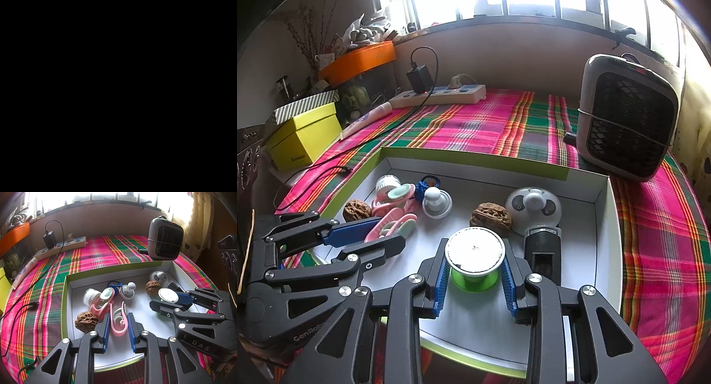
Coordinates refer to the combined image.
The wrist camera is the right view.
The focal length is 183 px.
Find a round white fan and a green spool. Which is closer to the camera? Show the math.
Round white fan: pixel (533, 211), depth ≈ 12.9 cm
Green spool: pixel (474, 259), depth ≈ 9.4 cm
Comparison: 9.4 < 12.9
Closer: green spool
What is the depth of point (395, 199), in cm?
14.9
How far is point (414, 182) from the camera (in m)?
0.194
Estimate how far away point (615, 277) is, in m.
0.077
